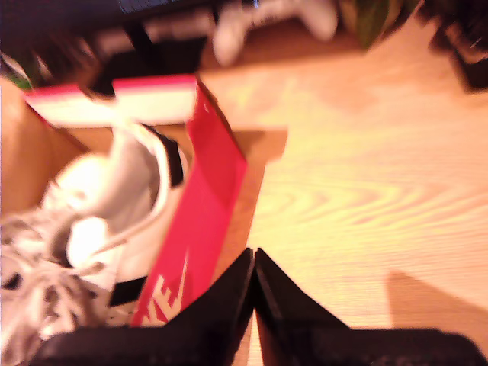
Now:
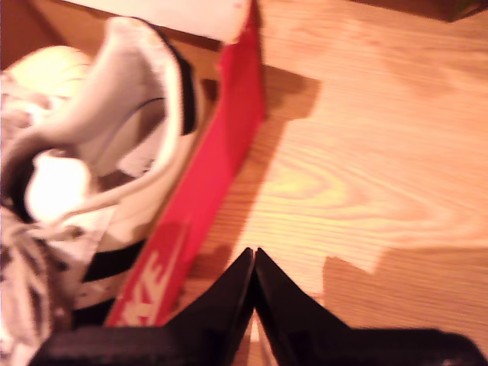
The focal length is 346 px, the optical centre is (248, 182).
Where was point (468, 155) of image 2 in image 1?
[399, 143]
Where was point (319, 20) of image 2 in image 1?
[266, 85]
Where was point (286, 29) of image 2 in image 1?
[244, 99]
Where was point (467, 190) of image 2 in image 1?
[404, 168]
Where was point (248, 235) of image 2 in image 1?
hidden
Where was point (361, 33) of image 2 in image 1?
[299, 84]
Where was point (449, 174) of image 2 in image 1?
[387, 161]
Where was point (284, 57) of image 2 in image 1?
[246, 118]
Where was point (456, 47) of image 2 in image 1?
[372, 70]
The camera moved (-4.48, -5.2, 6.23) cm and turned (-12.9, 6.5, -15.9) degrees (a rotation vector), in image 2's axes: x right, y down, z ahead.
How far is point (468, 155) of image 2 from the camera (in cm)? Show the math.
Match in image 1: (399, 143)
Lens distortion: small
With the camera's turn undone = (399, 143) rotated by (12.9, -6.5, 15.9) degrees = (375, 104)
Disparity in x = 375 − 468 = -93 px
Pixels from centre = 375 − 248 = 127 px
Depth = (focal length × move right − pixels from centre × move ahead) / disparity = (346 × (-4.48) − 127 × 6.23) / (-93) = (-1550.08 − 791.21) / (-93) = -2341.29 / (-93) = 25.2 cm
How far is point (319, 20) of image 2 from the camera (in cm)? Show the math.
Match in image 1: (266, 85)
Lens distortion: small
With the camera's turn undone = (266, 85) rotated by (12.9, -6.5, 15.9) degrees = (267, -1)
Disparity in x = 267 − 319 = -52 px
Pixels from centre = 267 − 248 = 19 px
Depth = (focal length × move right − pixels from centre × move ahead) / disparity = (346 × (-4.48) − 19 × 6.23) / (-52) = (-1550.08 − 118.37) / (-52) = -1668.45 / (-52) = 32.1 cm
